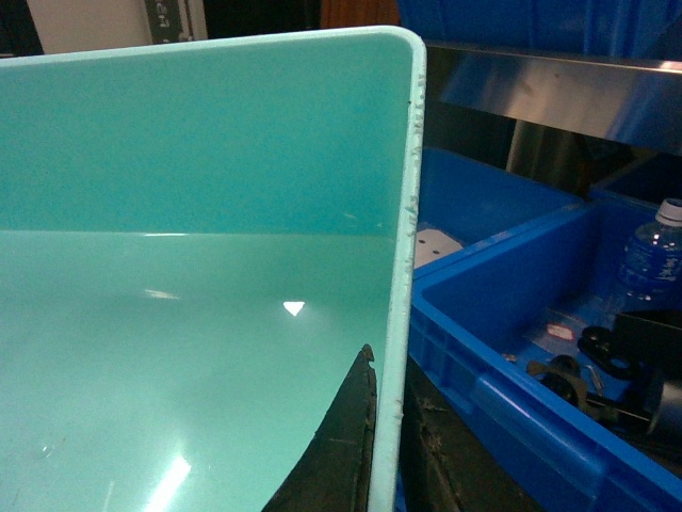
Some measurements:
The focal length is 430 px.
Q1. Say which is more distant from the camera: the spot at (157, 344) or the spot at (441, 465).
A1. the spot at (157, 344)

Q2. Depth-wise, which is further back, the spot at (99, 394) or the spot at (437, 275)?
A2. the spot at (437, 275)

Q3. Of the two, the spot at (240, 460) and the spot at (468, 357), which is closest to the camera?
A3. the spot at (240, 460)

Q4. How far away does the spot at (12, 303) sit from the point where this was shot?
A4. 20.4 centimetres

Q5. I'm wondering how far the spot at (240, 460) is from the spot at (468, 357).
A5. 21.8 centimetres

